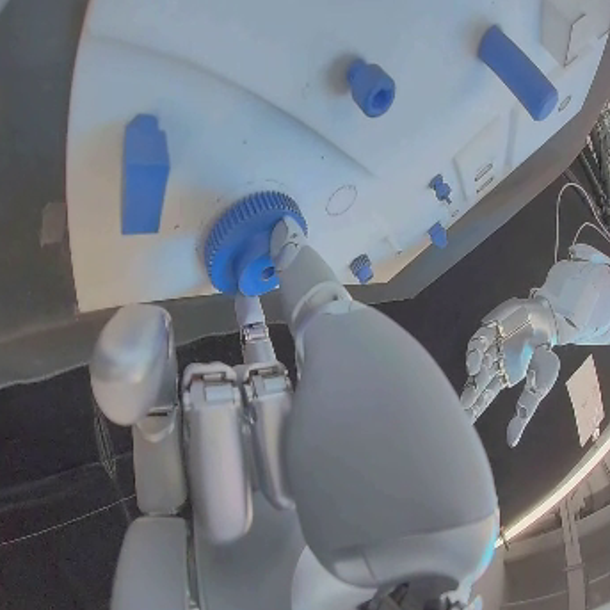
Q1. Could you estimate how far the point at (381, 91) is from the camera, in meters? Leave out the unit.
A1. 0.067

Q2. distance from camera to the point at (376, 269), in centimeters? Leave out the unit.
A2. 31.0

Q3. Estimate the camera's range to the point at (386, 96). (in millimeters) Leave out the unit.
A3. 68

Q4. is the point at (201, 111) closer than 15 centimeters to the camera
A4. Yes.

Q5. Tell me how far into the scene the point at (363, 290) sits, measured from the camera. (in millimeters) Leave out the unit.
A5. 363

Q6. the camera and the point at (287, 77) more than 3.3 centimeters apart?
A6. Yes.

